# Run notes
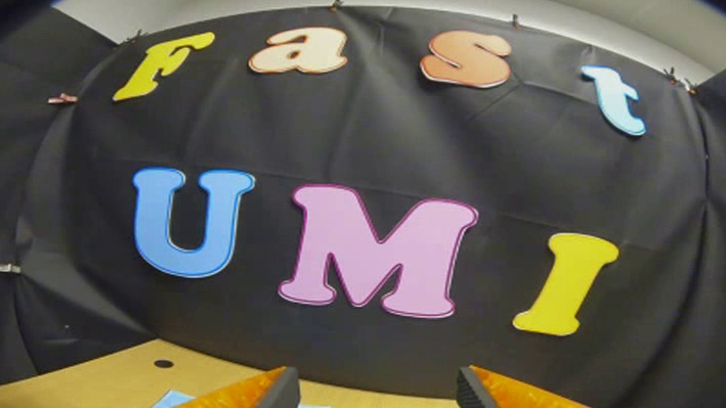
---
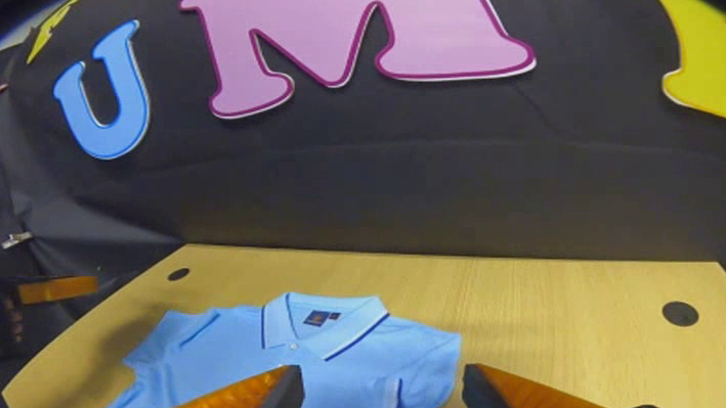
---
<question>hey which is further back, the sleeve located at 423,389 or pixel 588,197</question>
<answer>Pixel 588,197, it's more distant.</answer>
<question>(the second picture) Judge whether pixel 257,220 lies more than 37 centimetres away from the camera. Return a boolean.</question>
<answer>true</answer>
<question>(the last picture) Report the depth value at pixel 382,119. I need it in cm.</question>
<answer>Close to 39.5 centimetres.</answer>
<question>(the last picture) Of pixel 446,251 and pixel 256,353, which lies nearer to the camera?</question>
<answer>Pixel 256,353 is nearer.</answer>
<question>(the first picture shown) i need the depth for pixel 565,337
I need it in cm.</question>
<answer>About 61.3 centimetres.</answer>
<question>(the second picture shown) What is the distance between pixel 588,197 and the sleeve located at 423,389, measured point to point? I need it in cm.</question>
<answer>35.0 centimetres or so.</answer>
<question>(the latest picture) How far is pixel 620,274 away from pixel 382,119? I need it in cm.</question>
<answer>Straight line: 43.2 centimetres.</answer>
